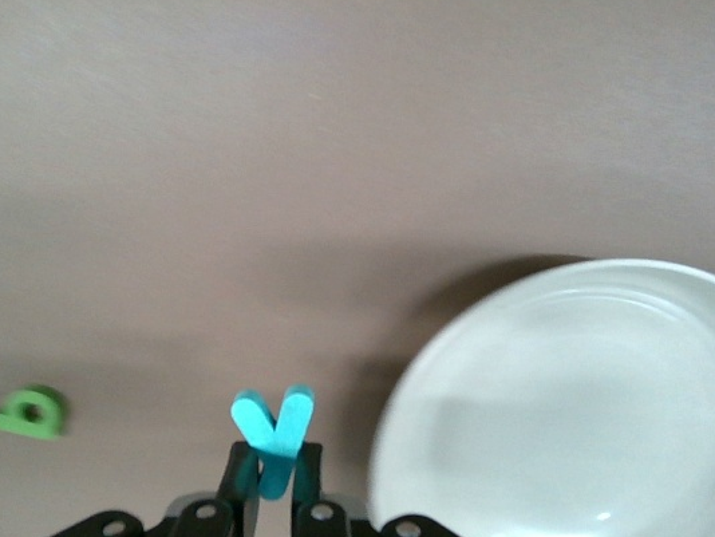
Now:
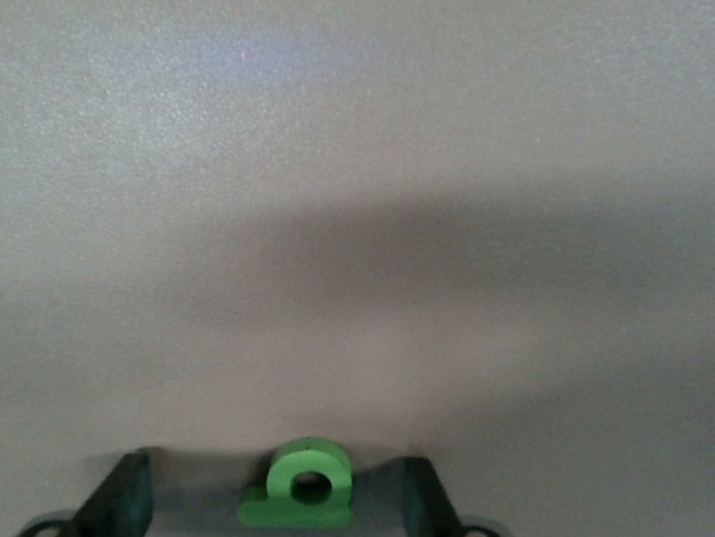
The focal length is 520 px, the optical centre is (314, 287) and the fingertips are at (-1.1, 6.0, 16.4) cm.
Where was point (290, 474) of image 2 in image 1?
[19, 402]
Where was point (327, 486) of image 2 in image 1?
[42, 416]
